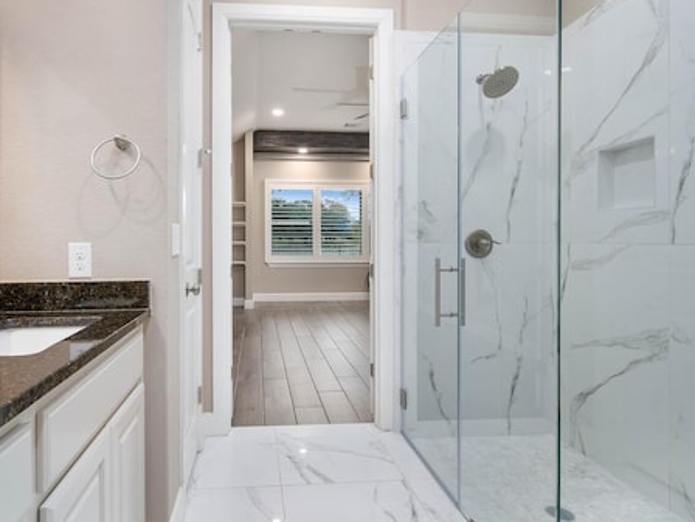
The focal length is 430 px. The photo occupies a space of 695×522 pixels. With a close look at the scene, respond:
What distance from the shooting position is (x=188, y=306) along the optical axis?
1.99m

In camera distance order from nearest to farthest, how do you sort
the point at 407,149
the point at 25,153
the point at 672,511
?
the point at 25,153 < the point at 672,511 < the point at 407,149

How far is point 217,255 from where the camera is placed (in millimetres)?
2472

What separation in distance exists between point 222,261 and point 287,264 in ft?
16.1

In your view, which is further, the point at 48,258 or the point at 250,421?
the point at 250,421

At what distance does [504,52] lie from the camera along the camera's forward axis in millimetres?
1990

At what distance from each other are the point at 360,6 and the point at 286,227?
508 cm

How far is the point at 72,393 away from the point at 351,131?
22.1 feet

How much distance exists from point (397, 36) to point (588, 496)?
2.45 meters

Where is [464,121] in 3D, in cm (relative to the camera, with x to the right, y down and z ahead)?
(57, -70, 221)

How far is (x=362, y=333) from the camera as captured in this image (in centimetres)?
530

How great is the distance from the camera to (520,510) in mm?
1866

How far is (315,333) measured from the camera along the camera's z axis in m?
5.22

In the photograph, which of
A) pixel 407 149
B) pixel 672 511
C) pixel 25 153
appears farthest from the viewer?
pixel 407 149

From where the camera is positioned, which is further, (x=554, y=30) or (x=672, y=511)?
(x=672, y=511)

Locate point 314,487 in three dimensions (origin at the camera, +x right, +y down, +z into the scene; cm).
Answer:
(-17, 106, 210)

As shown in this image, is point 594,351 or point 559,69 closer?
point 559,69

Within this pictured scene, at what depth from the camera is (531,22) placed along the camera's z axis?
1.76 m

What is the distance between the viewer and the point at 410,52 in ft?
8.39

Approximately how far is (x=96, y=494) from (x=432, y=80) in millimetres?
2330

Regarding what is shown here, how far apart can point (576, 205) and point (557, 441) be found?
1129 millimetres

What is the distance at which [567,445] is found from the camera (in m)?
1.97

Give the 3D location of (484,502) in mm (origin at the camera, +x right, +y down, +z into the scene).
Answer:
(546, 988, 1947)
